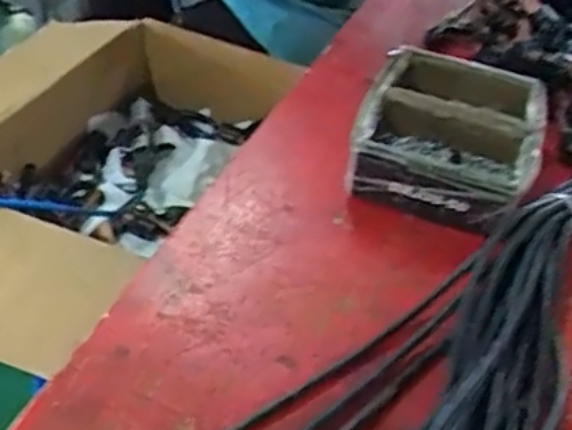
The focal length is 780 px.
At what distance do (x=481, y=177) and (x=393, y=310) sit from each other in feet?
0.592

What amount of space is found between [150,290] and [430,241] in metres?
0.285

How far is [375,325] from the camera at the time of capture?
0.700 metres

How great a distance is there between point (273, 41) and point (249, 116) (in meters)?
0.224

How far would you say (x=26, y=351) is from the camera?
74.8cm

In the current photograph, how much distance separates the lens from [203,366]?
668 mm

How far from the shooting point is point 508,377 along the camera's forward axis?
2.090 ft

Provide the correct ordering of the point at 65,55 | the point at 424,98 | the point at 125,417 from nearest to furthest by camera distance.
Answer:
the point at 125,417, the point at 424,98, the point at 65,55

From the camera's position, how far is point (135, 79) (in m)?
1.381

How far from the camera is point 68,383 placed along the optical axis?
632 mm

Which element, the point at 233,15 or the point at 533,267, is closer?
the point at 533,267

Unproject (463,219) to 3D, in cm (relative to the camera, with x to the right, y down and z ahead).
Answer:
(18.3, 0.5, 80.6)

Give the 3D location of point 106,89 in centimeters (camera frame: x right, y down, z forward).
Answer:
(-32.9, -23.0, 142.5)

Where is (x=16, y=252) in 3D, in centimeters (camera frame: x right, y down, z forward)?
(-29.5, 4.1, 85.3)

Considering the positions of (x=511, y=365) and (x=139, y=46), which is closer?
(x=511, y=365)

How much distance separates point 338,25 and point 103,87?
1.460 feet

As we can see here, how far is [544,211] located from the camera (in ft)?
2.609

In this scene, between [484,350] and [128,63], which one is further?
[128,63]

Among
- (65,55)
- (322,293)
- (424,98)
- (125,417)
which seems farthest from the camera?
(65,55)

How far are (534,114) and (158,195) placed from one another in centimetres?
53.9

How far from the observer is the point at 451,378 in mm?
638

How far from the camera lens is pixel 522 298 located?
28.64 inches

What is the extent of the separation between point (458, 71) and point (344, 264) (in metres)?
0.320
